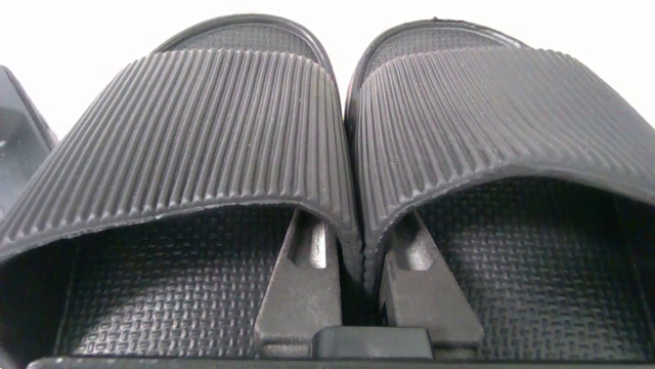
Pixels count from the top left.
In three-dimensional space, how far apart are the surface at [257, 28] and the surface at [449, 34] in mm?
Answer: 82
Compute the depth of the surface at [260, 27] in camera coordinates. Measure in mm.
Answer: 138
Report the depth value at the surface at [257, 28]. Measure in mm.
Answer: 137
